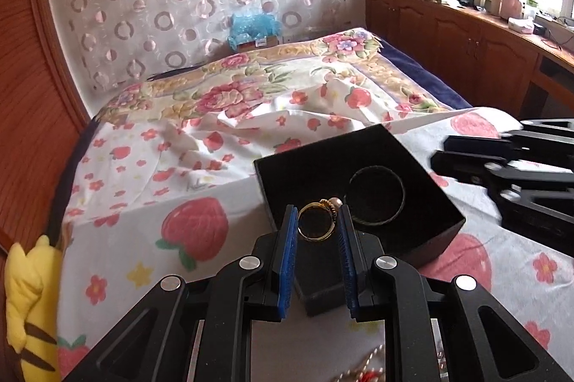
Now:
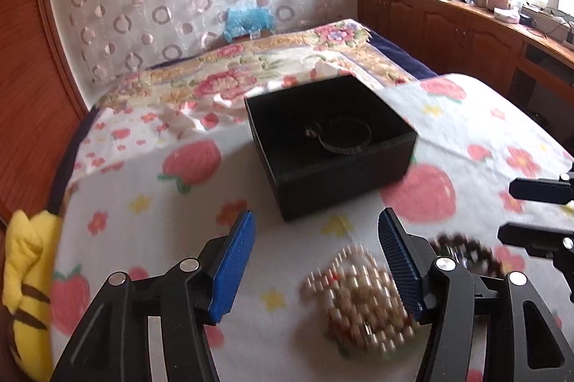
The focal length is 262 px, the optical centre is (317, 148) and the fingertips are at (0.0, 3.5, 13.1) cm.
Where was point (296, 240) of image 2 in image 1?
[323, 338]
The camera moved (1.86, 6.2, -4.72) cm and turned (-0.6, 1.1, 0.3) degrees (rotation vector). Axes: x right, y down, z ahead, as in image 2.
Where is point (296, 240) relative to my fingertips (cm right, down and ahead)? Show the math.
Same point in image 1: (323, 338)
Lens distortion: too large to triangulate
Estimated depth ≈ 20.6 cm
Right of the camera ≈ -1.7 cm
Down from the camera ≈ 7.6 cm
From the fingertips = (right, down, depth) − fingertips = (-1.7, 7.6, 20.6) − (0.0, 3.5, 13.1) = (-1.7, 4.1, 7.5) cm
Between the fingers? no
